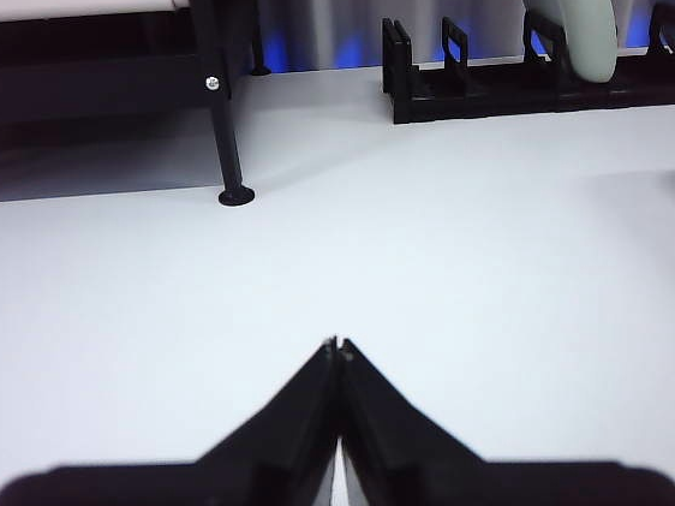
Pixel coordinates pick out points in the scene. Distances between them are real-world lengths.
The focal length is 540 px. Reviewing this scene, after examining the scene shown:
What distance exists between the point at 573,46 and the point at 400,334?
14.53 inches

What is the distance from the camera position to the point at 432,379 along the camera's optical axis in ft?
0.878

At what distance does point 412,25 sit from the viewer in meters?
0.717

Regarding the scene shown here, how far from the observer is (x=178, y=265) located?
364mm

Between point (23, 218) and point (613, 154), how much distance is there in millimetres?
483

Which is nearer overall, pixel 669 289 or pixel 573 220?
pixel 669 289

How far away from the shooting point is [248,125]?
0.576 meters

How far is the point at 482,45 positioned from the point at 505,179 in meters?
0.373

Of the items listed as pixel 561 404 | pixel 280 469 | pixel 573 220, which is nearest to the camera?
pixel 280 469

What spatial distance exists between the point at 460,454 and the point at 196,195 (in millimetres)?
399

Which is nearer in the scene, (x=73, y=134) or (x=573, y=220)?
(x=573, y=220)

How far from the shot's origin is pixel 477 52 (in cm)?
73.6

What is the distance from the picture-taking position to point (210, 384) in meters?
0.274

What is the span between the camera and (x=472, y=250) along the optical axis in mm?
355

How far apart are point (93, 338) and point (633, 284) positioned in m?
0.309

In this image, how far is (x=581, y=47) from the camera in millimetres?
502

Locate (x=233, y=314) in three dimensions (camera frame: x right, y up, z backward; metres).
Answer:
(-0.061, -0.036, -0.318)

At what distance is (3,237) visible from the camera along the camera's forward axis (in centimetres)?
40.8

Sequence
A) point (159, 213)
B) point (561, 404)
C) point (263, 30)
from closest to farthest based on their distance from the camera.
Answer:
point (561, 404) → point (159, 213) → point (263, 30)

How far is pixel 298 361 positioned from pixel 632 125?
1.344 ft

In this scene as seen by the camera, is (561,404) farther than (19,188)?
No

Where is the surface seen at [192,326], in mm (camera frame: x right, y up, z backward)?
(-82, -42, -311)

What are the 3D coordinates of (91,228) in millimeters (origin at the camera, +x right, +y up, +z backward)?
(-184, 18, -412)
